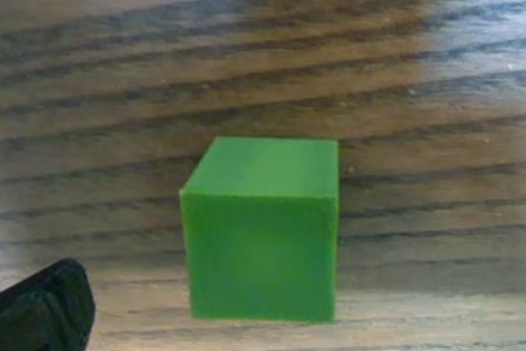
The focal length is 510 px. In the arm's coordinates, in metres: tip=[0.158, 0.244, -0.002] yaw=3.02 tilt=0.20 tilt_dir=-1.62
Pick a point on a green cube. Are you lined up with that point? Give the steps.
Green cube: pixel (259, 229)
Where the gripper would land: (322, 292)
Gap right in the picture ≈ -0.010 m
Gap up in the picture ≈ 0.019 m
Picture right, in the arm's axes = (cos(yaw), sin(yaw)) = (cos(3.02), sin(3.02)) = (-0.993, 0.121)
Picture up, in the arm's axes = (-sin(yaw), cos(yaw)) = (-0.121, -0.993)
Move = gap right * picture right + gap up * picture up = -0.010 * (-0.993, 0.121) + 0.019 * (-0.121, -0.993) = (0.008, -0.020) m
Goal = tip + move = (0.158, 0.244) + (0.008, -0.020) = (0.166, 0.224) m
Distance to move = sqrt(0.008^2 + (-0.020)^2) = 0.022 m
Lined up (within 0.02 m)? 0.022 >= 0.02, so no
